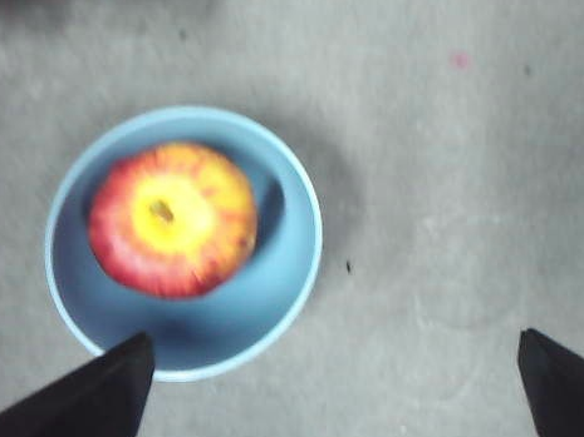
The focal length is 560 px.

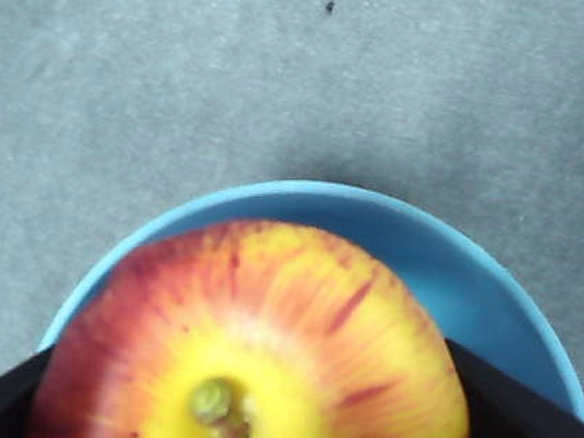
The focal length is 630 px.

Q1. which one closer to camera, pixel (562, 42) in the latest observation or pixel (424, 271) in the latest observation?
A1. Pixel (424, 271) in the latest observation is closest.

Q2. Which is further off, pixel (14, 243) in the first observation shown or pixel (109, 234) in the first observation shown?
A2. It's pixel (14, 243) in the first observation shown.

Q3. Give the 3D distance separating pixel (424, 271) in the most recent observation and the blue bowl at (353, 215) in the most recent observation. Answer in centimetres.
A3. Close to 2.4 cm.

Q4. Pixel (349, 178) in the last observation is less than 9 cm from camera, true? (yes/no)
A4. no

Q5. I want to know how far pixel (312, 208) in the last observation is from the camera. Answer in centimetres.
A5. I'd say 14.8 cm.

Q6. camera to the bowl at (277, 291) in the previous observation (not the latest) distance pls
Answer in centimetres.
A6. 26.8 cm from the camera.

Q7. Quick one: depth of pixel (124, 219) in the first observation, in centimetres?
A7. Roughly 24.1 cm from the viewpoint.

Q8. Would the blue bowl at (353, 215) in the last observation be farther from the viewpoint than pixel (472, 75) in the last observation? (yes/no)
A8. no

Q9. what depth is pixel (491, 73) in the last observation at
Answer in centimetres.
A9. Around 20.1 cm.

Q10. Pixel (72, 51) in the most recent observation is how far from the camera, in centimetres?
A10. 20.6 cm.

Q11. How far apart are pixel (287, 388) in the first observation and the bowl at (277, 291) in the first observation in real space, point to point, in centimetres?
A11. Around 5.6 cm.

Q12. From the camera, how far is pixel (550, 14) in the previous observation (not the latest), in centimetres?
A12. 31.2 cm.

